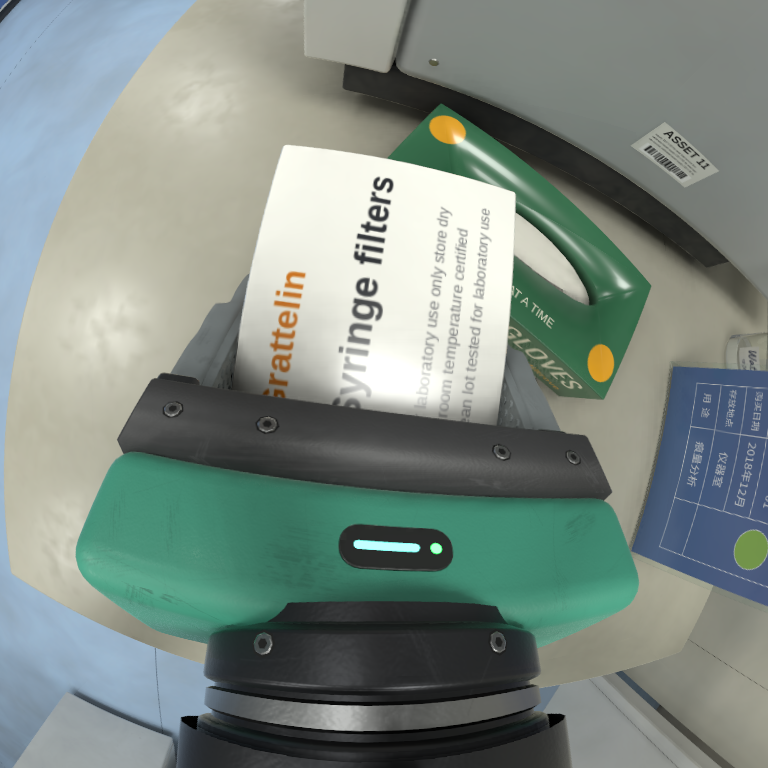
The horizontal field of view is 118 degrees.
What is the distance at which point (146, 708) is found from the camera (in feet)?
3.28

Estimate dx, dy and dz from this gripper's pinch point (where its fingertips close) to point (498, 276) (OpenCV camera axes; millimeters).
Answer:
(46, -5, -37)

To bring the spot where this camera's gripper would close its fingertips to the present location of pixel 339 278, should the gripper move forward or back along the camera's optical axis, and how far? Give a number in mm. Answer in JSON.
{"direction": "back", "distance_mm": 46}

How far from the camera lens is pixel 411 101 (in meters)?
0.26

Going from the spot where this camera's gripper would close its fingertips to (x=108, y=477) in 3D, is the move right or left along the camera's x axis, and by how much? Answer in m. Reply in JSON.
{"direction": "left", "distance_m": 0.044}

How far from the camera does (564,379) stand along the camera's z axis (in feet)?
0.89

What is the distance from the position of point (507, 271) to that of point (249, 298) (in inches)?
3.51

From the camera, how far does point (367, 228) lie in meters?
0.12

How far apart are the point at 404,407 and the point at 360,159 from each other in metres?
0.09

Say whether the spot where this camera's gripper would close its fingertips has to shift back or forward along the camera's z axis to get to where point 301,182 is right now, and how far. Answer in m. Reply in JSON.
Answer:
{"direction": "back", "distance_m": 0.048}

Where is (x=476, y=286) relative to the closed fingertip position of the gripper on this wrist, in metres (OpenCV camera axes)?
(0.037, 0.000, -0.039)

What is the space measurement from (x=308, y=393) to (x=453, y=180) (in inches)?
3.63

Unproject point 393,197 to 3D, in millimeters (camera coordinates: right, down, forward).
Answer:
(3, -65, 118)

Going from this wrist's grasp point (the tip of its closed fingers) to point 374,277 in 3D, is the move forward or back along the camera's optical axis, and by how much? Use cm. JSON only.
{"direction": "back", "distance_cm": 4.4}

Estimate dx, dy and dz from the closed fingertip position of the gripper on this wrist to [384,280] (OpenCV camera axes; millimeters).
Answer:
(6, -1, -44)

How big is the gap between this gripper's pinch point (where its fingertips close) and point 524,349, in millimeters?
159

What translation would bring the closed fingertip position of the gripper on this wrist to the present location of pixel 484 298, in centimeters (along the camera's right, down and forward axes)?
(4.0, 0.4, -3.8)

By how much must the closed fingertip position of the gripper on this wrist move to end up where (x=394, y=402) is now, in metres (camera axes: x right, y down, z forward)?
(0.009, 0.039, -0.043)

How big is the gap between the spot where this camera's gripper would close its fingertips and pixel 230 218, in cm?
19.2

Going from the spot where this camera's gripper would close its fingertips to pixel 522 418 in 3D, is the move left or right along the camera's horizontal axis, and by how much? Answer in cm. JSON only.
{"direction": "right", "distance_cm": 4.9}
